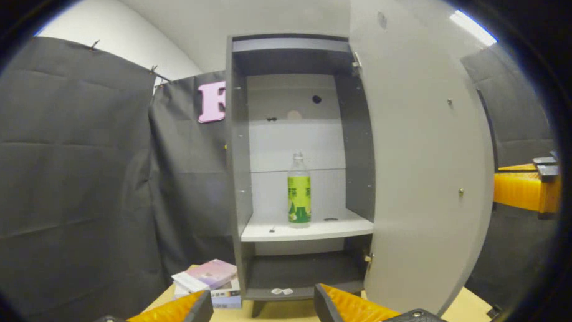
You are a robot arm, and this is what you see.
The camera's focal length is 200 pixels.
Input: How far does the bottle near (300,190) lie from the point of view of this shot? [centimeters]
Output: 51.8 centimeters
Input: Which one is closer up, pixel (407,244) or pixel (177,247)?
Output: pixel (407,244)
Input: depth check: the cabinet door near (421,165) vs pixel (250,218), which is farther
Output: pixel (250,218)
Input: Which is nearer to us in this shot, pixel (238,138) or pixel (220,90)?
Output: pixel (238,138)
Input: Which is farther away in this picture, pixel (322,51) or pixel (326,118)?
Output: pixel (326,118)
Input: Q: distance between the cabinet door near (421,165) and the bottle near (300,190)? [centimeters]
Output: 31.2 centimeters
